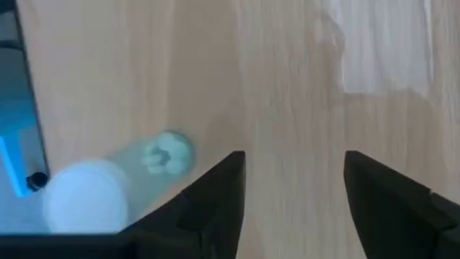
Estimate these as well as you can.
To aim the arm at the white cap at (86, 194), jog it 64 mm to the left and 0 mm down.
